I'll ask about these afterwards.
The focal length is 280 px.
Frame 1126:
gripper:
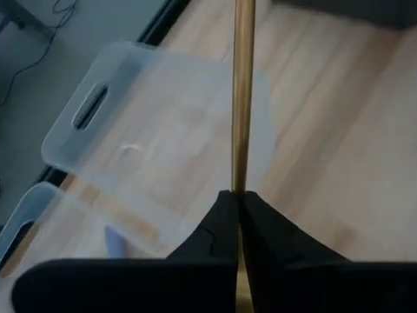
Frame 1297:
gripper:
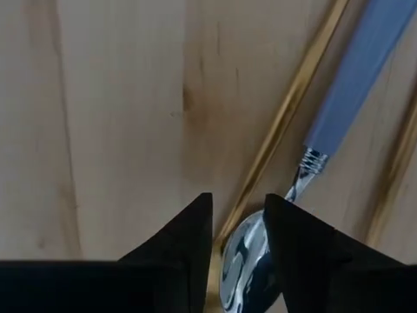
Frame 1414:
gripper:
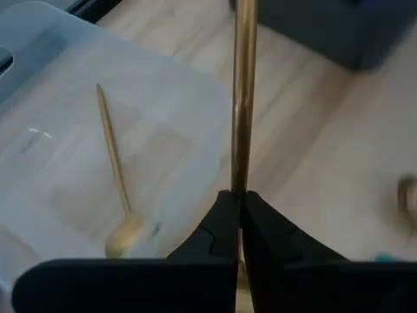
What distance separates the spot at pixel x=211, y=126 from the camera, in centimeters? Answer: 24.3 cm
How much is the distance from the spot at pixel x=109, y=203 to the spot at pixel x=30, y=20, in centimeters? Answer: 15.7 cm
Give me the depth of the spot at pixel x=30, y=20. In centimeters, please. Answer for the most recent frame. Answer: 22.4 cm
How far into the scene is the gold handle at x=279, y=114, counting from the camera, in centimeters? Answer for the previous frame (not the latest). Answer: 11.2 cm
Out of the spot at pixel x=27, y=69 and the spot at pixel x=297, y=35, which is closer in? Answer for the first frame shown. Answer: The spot at pixel x=297, y=35
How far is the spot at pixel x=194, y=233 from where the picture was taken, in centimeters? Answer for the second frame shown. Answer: 7.0 cm
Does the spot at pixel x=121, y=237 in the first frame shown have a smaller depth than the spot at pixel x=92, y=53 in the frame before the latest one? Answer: Nope
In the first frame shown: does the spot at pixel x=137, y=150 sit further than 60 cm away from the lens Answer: Nope
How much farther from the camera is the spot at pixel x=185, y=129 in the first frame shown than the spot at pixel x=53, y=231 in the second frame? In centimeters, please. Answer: 18.1 cm
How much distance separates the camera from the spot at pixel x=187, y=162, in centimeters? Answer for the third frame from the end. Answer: 29.1 cm
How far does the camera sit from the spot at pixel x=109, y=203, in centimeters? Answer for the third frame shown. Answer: 22.1 cm
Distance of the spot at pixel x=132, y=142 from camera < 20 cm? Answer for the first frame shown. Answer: Nope
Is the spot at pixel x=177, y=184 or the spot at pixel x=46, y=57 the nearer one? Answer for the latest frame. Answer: The spot at pixel x=177, y=184
